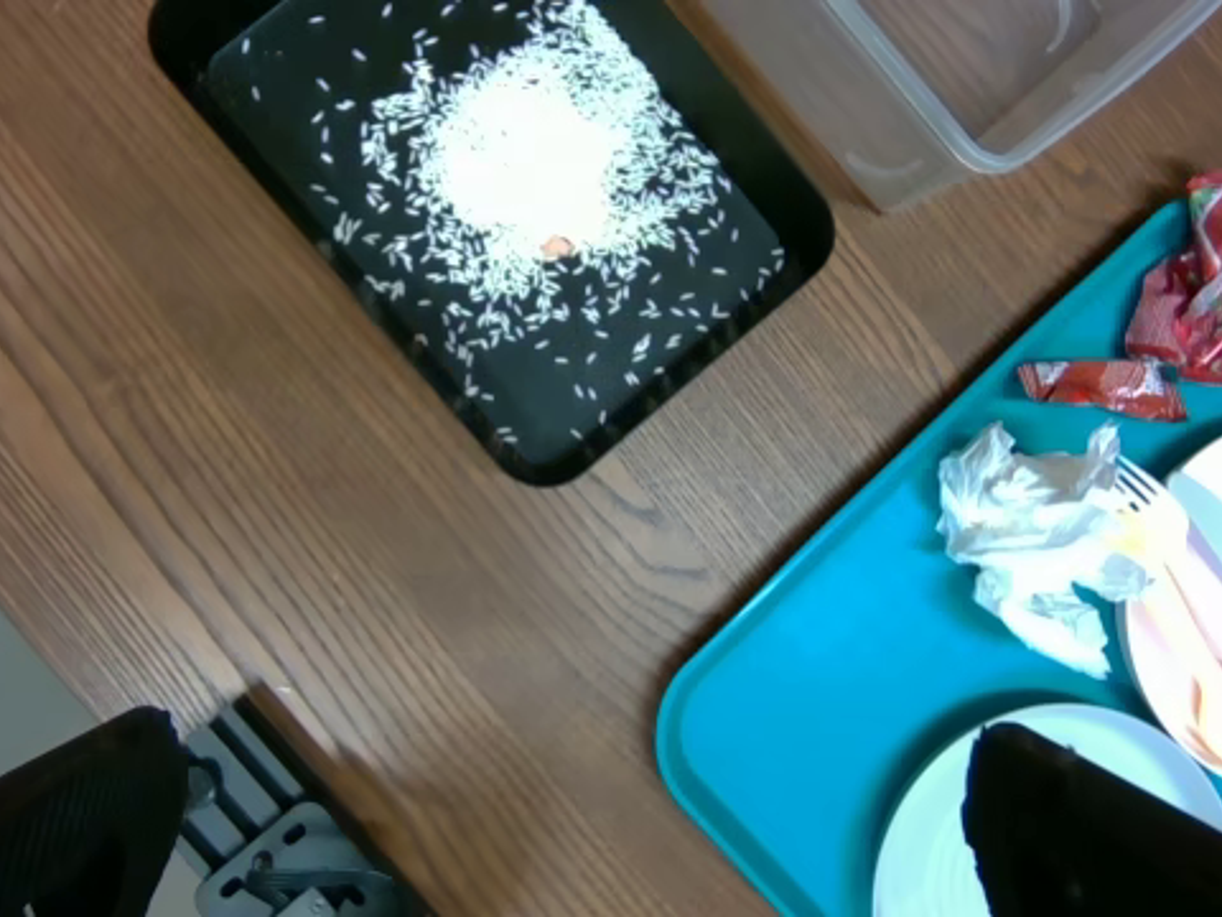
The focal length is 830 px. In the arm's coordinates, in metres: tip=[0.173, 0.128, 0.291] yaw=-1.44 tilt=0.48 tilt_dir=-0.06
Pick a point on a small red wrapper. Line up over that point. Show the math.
Small red wrapper: at (1121, 385)
Where the gripper would land: (513, 540)
Gap right in the picture ≈ 0.287 m
Gap up in the picture ≈ 0.076 m
Picture right, in the arm's axes = (cos(yaw), sin(yaw)) = (cos(-1.44), sin(-1.44)) = (0.130, -0.991)
Picture up, in the arm's axes = (-sin(yaw), cos(yaw)) = (0.991, 0.130)
Move = gap right × picture right + gap up × picture up = 0.287 × (0.130, -0.991) + 0.076 × (0.991, 0.130) = (0.113, -0.275) m
New position = tip + move = (0.173, 0.128) + (0.113, -0.275) = (0.286, -0.147) m
Length of the move = √(0.113² + (-0.275)²) = 0.297 m
Lined up to begin with (within 0.02 m)? 0.297 ≥ 0.02, so no
